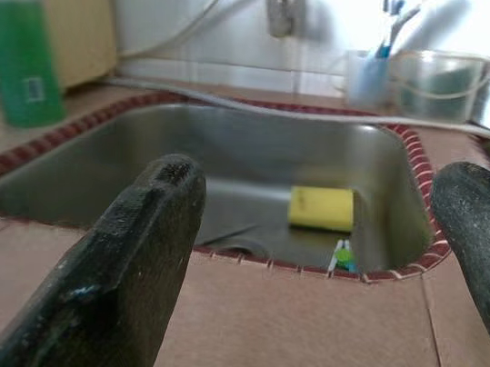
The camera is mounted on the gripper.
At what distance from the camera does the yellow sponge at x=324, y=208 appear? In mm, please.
533

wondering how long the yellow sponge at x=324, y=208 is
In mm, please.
93

